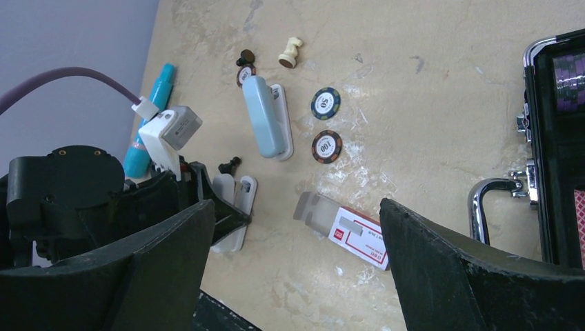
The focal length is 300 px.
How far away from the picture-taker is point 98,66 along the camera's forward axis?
0.670m

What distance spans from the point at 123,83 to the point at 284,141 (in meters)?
0.554

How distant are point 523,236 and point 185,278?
0.247 meters

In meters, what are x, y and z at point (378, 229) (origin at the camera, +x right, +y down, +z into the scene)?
(0.077, 0.058, 0.286)

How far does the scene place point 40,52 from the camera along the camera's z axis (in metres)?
0.592

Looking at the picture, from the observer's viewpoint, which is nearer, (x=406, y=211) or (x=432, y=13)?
(x=406, y=211)

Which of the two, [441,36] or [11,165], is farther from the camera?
[441,36]

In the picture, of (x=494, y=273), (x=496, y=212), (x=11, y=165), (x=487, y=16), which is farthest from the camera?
(x=487, y=16)

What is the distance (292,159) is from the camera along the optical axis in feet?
1.251

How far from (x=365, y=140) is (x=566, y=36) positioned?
0.174m

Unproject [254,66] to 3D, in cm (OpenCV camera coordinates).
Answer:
(-6.6, -15.5, 45.0)

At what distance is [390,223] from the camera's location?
0.127 m

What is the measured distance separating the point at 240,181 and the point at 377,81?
0.229 m

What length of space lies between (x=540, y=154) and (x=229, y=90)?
409 mm

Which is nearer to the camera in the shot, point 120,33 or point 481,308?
point 481,308

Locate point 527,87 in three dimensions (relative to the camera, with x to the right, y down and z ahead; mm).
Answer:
(165, -59, 213)

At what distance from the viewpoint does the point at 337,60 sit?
360 mm

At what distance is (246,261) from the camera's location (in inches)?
16.01

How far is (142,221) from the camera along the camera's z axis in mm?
296

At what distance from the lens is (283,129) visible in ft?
1.248

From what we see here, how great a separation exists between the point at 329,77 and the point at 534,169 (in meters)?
0.232

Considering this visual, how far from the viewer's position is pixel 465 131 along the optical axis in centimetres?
26.4

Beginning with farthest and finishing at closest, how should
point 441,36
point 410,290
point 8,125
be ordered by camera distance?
point 8,125
point 441,36
point 410,290
